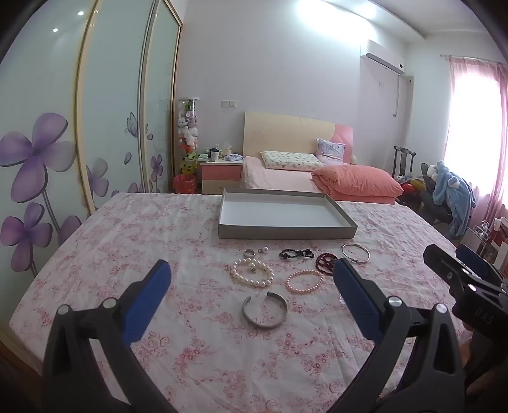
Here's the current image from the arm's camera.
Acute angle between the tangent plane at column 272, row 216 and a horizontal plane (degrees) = 1
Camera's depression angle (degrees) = 26
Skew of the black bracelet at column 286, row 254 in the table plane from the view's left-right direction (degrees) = 3
